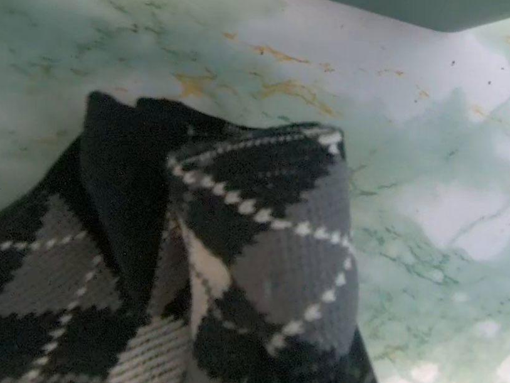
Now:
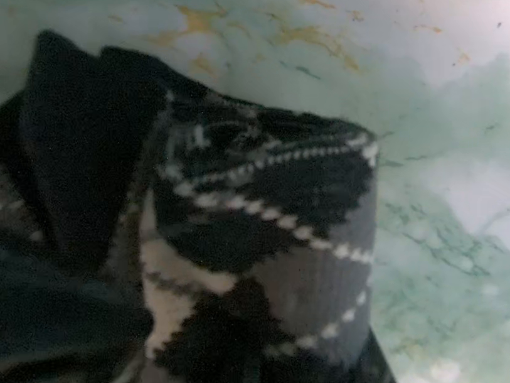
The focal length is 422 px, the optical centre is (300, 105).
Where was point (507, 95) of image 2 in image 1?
[464, 124]
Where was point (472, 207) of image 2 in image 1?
[440, 225]
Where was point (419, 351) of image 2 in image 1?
[401, 356]
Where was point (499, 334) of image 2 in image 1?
[470, 335]
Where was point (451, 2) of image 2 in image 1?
[409, 48]
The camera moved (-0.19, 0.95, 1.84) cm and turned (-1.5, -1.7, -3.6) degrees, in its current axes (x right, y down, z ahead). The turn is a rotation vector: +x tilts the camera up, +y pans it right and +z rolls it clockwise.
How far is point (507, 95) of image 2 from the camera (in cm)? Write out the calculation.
Same point in image 1: (464, 124)
Lens distortion: small
Without the rotation = (464, 124) rotated by (1.5, 1.7, 3.6) degrees = (477, 124)
Disparity in x = 477 - 507 = -30 px
Pixels from centre = 477 - 300 = 177 px
Depth = (focal length * move right - pixels from centre * move ahead) / disparity = (422 * (-0.19) - 177 * 1.84) / (-30) = (-80.18 - 325.68) / (-30) = -405.86 / (-30) = 13.5 cm
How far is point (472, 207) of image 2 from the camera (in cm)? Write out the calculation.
Same point in image 1: (440, 225)
Lens distortion: small, but non-square pixels can throw off triangulation
Estimated depth ~ 13.1 cm
